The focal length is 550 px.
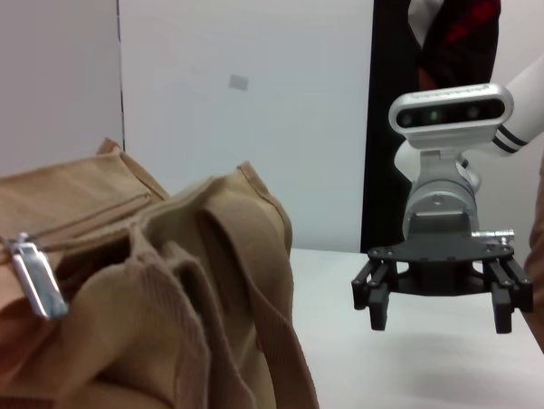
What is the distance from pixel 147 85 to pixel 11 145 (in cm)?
30.5

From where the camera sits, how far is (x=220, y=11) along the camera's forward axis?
86.3 centimetres

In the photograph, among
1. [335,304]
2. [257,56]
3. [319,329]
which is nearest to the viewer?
[319,329]

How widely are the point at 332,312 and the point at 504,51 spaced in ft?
5.269

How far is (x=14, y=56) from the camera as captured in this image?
65.3 cm

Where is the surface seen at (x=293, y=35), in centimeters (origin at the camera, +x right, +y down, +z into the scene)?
(3.3, -25.8, 84.8)

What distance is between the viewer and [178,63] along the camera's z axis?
894mm

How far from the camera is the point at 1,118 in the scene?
0.635 metres

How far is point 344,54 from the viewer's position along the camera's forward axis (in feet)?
2.760

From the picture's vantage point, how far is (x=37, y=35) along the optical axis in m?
0.696

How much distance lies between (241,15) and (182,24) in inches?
3.83

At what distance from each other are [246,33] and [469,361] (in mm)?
571

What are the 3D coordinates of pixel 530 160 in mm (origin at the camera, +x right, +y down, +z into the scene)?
(916, -157, 1990)

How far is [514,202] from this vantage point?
2025 millimetres

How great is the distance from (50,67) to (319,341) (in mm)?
490

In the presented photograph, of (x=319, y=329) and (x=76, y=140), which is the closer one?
(x=319, y=329)

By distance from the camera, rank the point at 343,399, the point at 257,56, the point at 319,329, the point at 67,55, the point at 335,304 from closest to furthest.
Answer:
the point at 343,399 → the point at 319,329 → the point at 335,304 → the point at 67,55 → the point at 257,56

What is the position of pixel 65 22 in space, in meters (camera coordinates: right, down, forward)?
(-0.281, -0.248, 0.755)

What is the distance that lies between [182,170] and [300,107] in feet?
0.748

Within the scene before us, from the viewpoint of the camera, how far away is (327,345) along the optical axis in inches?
22.95

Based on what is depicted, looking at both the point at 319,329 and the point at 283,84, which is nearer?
the point at 319,329

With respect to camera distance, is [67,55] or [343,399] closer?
[343,399]

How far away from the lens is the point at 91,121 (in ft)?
2.739
